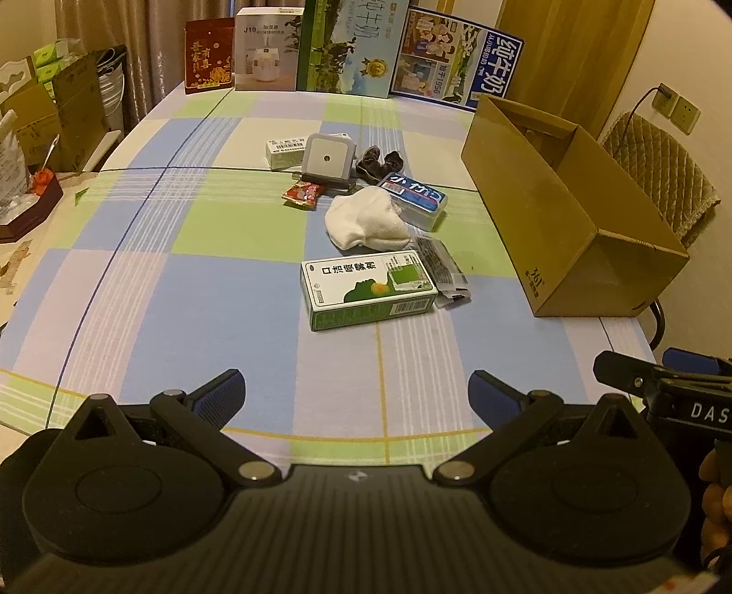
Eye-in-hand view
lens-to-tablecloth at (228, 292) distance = 31.1 cm
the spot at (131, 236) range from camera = 33.7 cm
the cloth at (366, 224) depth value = 34.2 cm
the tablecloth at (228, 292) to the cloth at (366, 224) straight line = 15.2 cm
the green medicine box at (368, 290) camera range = 29.8 cm
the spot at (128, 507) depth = 4.1 cm
